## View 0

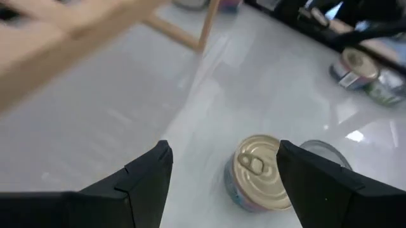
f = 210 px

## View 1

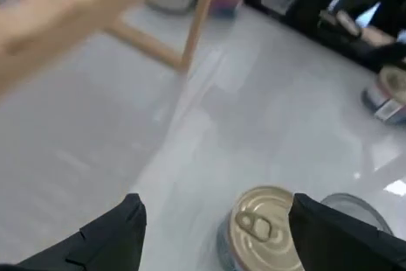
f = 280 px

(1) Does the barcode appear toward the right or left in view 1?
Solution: right
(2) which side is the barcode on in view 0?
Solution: right
